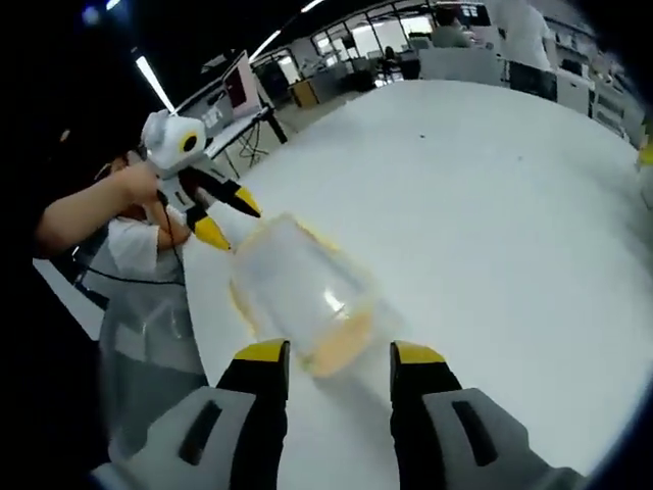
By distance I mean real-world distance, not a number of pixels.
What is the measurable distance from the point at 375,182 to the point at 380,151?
0.112 metres

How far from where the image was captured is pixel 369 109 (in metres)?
0.632

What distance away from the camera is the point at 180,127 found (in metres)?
0.174

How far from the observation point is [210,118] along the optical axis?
376.2cm

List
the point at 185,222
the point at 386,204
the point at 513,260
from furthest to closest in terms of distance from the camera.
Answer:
the point at 386,204 → the point at 185,222 → the point at 513,260

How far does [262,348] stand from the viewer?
0.098 meters

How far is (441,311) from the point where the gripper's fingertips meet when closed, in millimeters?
116

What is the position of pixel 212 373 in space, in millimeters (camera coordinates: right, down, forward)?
(-182, 187, 247)

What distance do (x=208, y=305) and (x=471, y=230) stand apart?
43.4 centimetres

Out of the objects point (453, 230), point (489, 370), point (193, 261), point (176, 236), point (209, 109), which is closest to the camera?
point (489, 370)

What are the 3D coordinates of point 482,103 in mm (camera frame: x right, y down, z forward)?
(441, -433, 421)

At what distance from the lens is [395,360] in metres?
0.096

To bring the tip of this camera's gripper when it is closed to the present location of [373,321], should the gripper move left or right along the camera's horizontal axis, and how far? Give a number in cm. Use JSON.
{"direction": "right", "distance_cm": 3.0}

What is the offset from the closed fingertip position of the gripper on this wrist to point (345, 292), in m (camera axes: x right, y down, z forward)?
(0.002, -0.003, 0.124)

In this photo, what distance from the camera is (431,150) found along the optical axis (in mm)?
356

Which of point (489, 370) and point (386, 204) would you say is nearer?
point (489, 370)

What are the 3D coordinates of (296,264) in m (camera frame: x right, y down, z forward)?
(-0.054, 0.023, 0.305)

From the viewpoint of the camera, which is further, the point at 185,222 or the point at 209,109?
the point at 209,109

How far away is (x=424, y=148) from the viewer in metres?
0.367

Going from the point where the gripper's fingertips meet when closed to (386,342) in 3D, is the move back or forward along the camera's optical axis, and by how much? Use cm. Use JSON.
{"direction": "forward", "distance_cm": 7.0}

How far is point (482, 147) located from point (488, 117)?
0.181 metres

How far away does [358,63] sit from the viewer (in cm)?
355.6

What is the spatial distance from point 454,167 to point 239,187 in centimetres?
33.8

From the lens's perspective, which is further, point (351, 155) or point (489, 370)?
point (351, 155)

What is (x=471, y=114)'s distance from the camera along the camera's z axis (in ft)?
1.295

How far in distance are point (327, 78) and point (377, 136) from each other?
4855mm

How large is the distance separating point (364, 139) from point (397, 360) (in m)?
0.508
